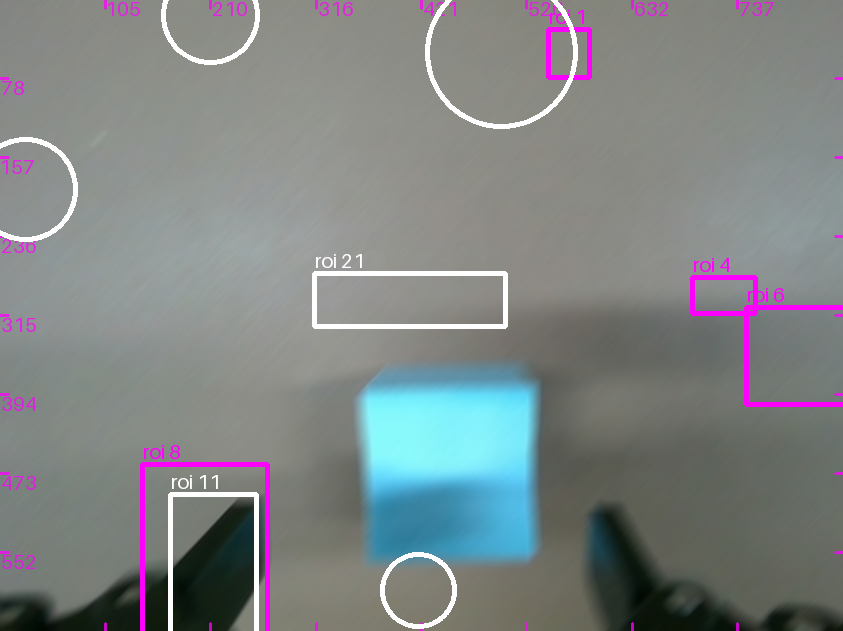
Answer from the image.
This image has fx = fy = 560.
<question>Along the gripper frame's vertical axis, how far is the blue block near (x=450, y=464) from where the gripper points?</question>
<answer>Up by 18mm</answer>
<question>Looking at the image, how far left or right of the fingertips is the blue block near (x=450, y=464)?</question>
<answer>Right by 7mm</answer>
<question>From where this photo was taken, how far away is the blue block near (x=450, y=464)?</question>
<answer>177mm</answer>
